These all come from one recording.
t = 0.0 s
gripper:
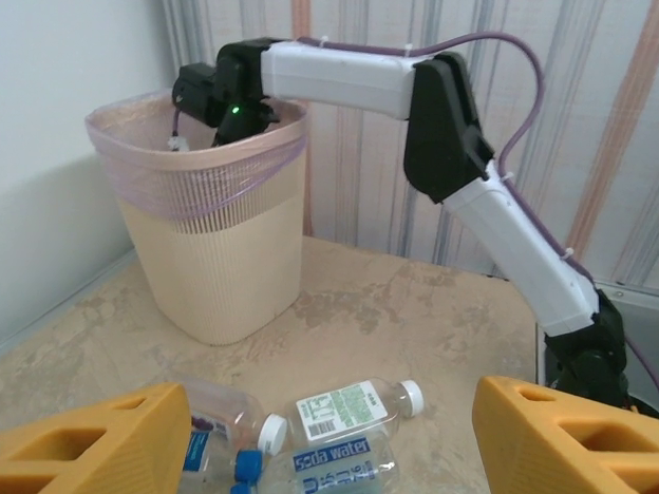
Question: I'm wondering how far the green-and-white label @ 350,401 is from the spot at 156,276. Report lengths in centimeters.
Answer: 31.9 cm

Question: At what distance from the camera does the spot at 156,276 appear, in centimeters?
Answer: 57.9 cm

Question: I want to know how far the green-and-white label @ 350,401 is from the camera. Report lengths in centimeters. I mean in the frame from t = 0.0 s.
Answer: 47.3 cm

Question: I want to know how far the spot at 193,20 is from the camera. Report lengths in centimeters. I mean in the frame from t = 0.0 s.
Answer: 78.9 cm

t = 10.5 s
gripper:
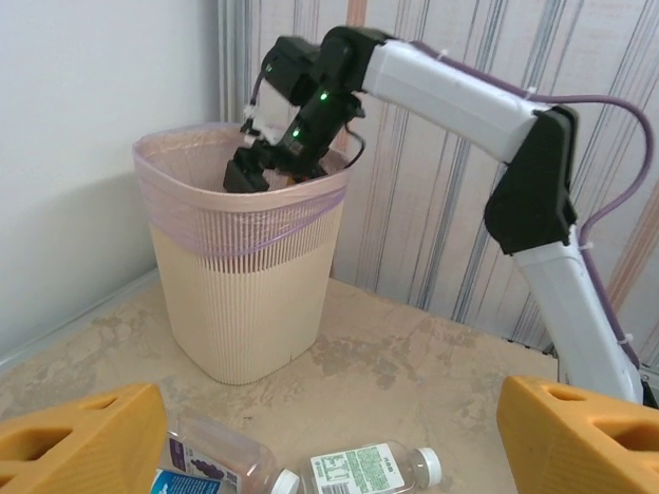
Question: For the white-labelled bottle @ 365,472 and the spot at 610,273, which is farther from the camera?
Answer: the spot at 610,273

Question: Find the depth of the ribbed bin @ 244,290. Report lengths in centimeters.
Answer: 49.6 cm

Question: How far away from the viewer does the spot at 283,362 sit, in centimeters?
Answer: 61.8 cm

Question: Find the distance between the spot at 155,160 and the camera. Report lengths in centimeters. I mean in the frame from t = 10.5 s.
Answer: 56.2 cm

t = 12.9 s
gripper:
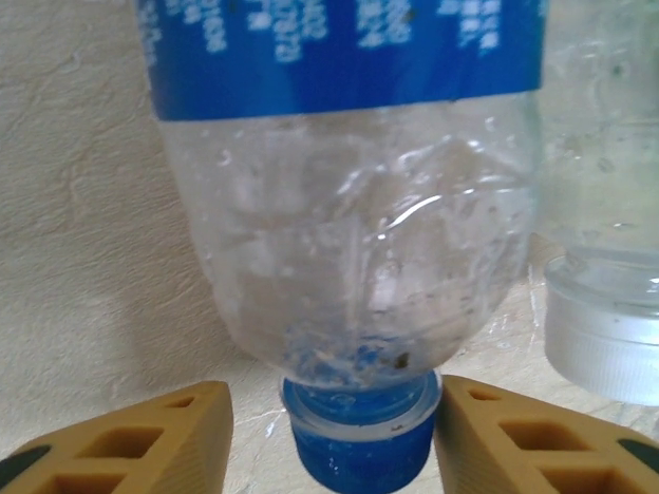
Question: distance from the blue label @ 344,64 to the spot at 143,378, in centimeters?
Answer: 9.1 cm

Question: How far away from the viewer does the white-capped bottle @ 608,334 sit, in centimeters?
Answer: 8.3 cm

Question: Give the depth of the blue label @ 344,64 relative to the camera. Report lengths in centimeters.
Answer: 4.3 cm

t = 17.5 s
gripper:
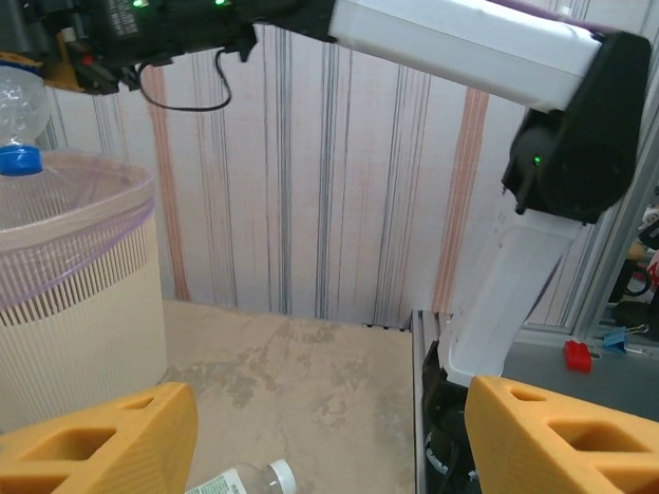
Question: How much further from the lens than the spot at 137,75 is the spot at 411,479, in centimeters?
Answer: 12.7 cm

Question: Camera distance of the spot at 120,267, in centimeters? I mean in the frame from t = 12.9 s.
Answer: 9.2 cm

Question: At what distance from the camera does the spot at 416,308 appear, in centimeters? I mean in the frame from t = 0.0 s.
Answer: 67.0 cm

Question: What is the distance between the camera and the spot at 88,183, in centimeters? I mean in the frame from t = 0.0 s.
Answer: 76.4 cm

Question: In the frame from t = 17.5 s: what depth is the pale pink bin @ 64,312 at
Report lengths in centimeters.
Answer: 42.2 cm

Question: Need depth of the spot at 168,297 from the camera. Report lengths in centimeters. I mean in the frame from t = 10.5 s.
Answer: 59.8 cm

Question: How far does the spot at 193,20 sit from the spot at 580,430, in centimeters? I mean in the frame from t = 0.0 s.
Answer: 91.2 cm

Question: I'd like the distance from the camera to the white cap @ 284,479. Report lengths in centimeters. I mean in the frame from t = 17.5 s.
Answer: 43.3 cm

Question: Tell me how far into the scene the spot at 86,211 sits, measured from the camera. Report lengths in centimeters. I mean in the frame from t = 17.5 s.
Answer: 40.2 cm

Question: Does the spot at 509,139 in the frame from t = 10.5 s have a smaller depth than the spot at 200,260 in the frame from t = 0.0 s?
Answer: yes

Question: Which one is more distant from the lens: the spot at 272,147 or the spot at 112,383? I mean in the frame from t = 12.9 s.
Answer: the spot at 112,383

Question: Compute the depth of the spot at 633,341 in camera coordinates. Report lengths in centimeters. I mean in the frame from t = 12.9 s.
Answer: 8.0 cm

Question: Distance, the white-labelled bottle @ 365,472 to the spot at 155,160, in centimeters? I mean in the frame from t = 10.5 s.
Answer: 47.3 cm

